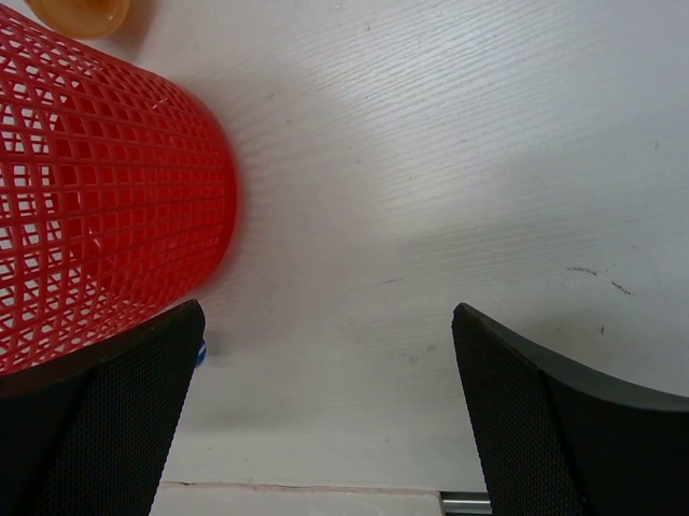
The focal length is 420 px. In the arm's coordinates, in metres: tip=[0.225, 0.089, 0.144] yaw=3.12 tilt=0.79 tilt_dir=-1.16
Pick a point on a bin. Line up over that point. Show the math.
Bin: at (97, 194)
Going straight down, the gripper lands at: (416, 255)
Gap right in the picture: about -0.128 m
Gap up in the picture: about 0.039 m
Picture right, in the arm's axes = (cos(yaw), sin(yaw)) = (cos(3.12), sin(3.12)) = (-1.000, 0.022)
Picture up, in the arm's axes = (-sin(yaw), cos(yaw)) = (-0.022, -1.000)
Move = gap right * picture right + gap up * picture up = -0.128 * (-1.000, 0.022) + 0.039 * (-0.022, -1.000) = (0.127, -0.042) m
Target = tip + move = (0.225, 0.089) + (0.127, -0.042) = (0.352, 0.047) m
Length of the move = sqrt(0.127^2 + (-0.042)^2) = 0.134 m
Lined up before the move (within 0.02 m)? 0.134 >= 0.02, so no
